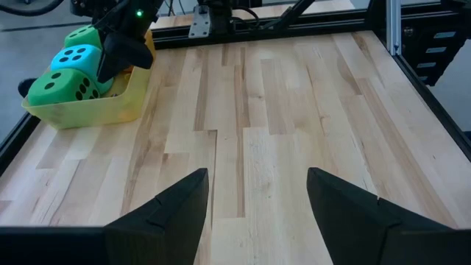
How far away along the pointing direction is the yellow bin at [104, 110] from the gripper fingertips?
12.0 in
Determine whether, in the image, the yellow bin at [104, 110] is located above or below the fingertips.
above
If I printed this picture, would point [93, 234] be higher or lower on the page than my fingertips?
lower
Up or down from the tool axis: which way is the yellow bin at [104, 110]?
down
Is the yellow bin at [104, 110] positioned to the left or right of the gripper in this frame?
left
